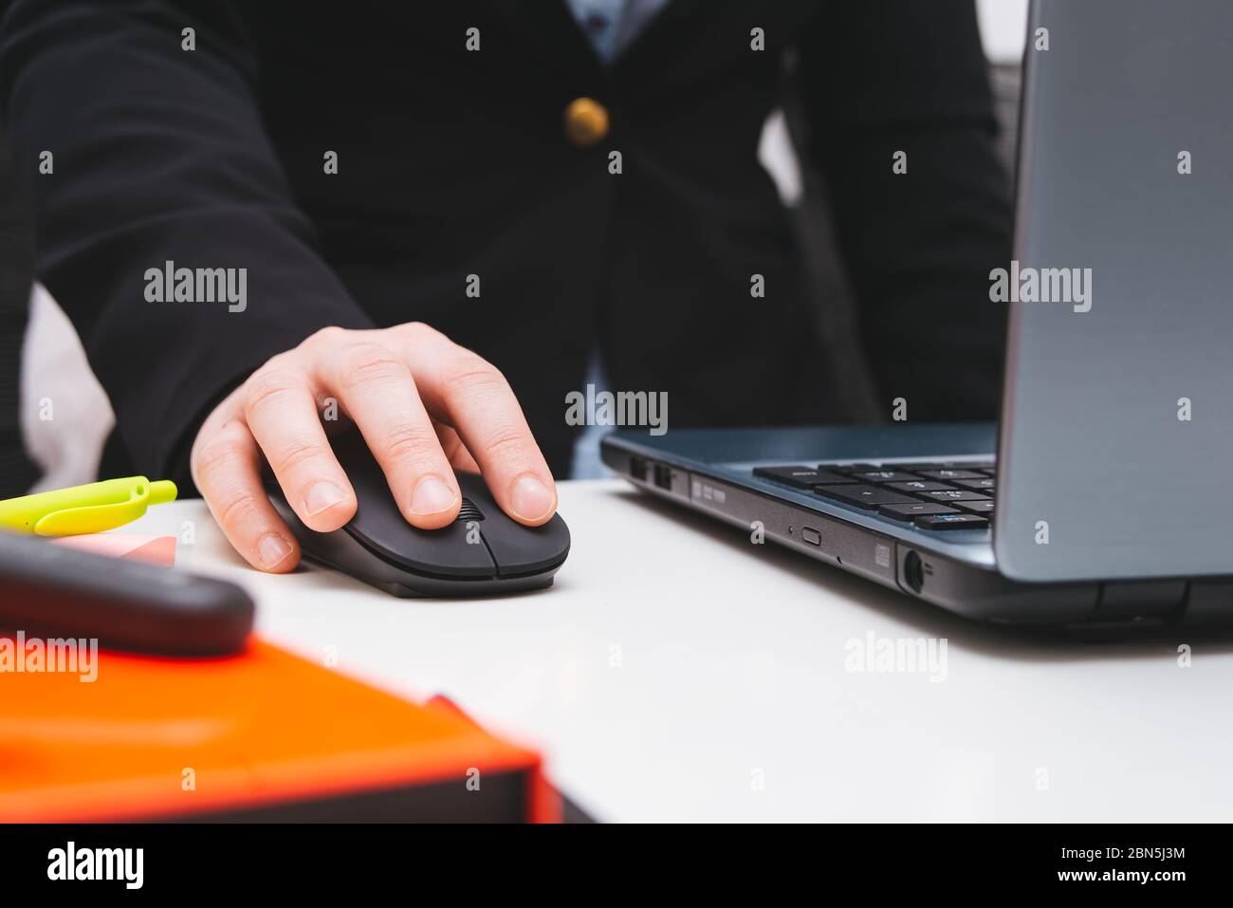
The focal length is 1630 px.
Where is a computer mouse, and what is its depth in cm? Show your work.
Location: (430, 551)
Endpoints: (271, 502), (560, 566)
Size in pixels = √((560 − 271)² + (566 − 502)²) = 296 px
Actual size ≈ 8.5 cm
Depth = focal length × actual size ÷ size in pixels = 1630 × 8.5 ÷ 296 = 46.8 cm
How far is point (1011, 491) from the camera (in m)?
0.381
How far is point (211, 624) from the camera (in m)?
0.386
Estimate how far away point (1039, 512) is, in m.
0.384
